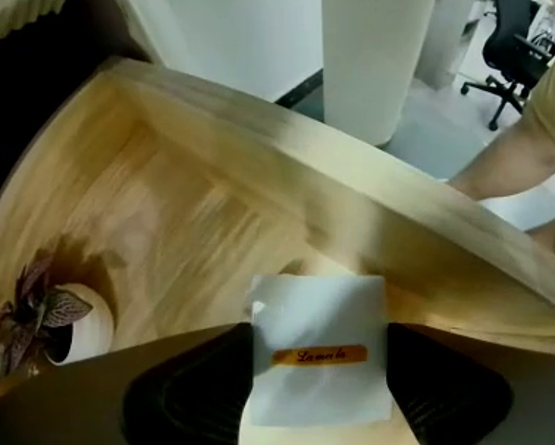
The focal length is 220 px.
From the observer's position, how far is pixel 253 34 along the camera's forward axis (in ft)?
1.757

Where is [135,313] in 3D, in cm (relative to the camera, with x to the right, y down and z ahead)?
(-10.7, 6.6, 15.0)

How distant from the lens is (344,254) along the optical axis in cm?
11.6

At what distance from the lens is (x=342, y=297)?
0.301ft

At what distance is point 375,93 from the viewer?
521 mm

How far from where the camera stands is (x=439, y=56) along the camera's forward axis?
92.6cm

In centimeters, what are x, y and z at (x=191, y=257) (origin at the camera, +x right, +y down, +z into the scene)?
(-6.1, 2.5, 15.6)

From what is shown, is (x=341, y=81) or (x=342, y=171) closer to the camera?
(x=342, y=171)

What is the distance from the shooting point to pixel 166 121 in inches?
4.39

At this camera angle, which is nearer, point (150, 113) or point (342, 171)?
point (342, 171)

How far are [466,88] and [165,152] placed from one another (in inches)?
70.52

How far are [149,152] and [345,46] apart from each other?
1.754ft

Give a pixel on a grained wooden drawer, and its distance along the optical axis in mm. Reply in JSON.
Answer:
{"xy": [182, 213], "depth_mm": 169}

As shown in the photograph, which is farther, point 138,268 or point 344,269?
point 138,268

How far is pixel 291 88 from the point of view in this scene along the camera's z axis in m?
0.793

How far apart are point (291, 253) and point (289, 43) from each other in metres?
0.793

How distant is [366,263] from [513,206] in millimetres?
1119

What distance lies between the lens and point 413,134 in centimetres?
77.8
